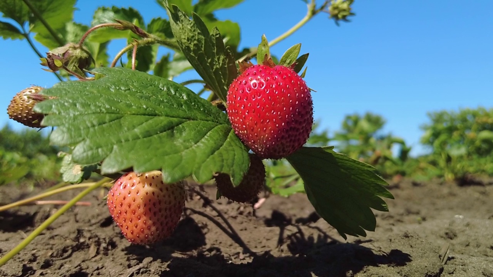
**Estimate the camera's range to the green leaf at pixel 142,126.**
approximately 17.3 centimeters

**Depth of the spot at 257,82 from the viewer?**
approximately 18.6 centimeters

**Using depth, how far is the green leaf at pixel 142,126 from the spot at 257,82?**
approximately 4.2 centimeters

